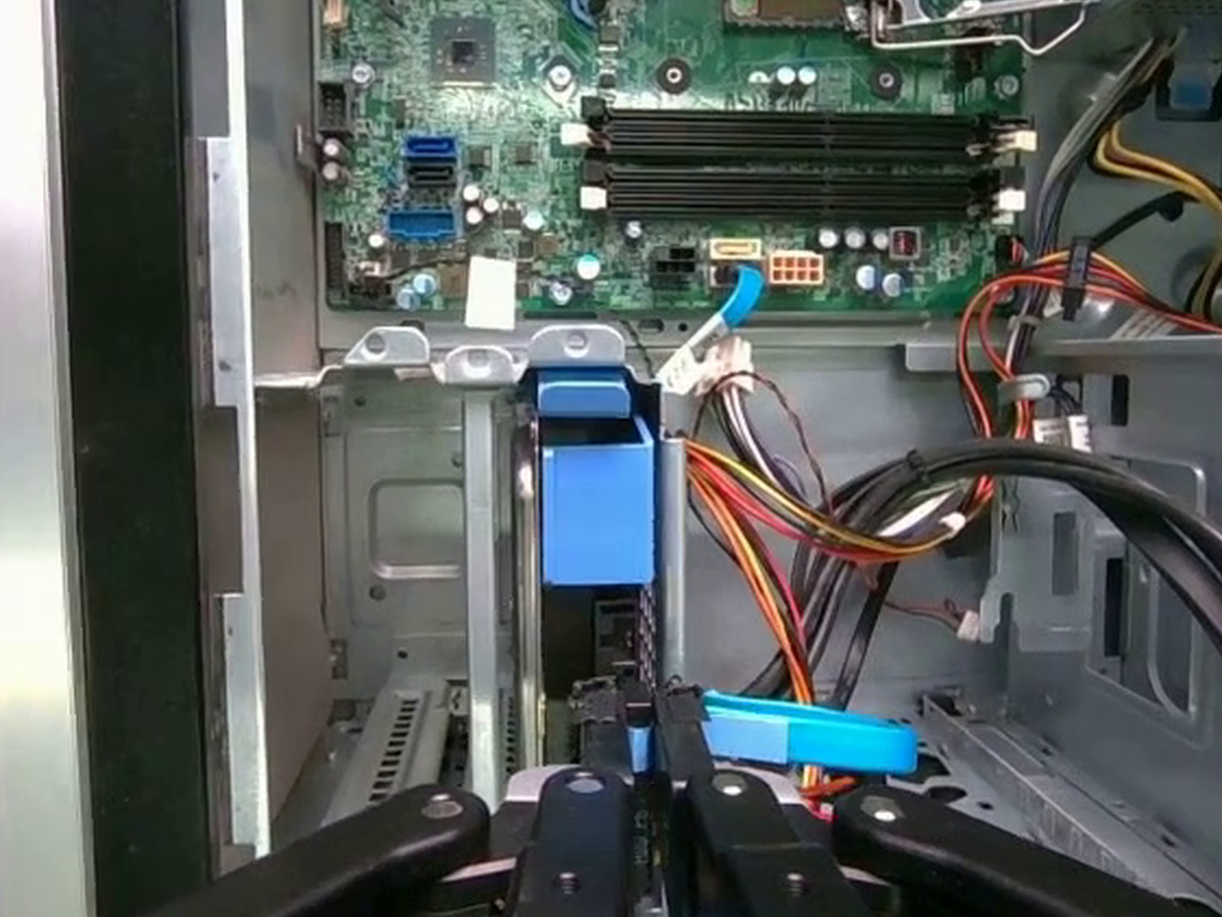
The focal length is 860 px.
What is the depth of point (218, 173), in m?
0.143
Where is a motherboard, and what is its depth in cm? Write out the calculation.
Position in the image: (613, 86)
Opposite edges: (319, 96), (1020, 96)
Apparent size = 1020 − 319 = 701 px
Real size ≈ 24.5 cm
Distance from the camera = focal length × real size / apparent size = 860 × 24.5 / 701 = 30.1 cm
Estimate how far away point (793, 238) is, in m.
0.302
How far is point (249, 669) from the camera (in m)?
0.148
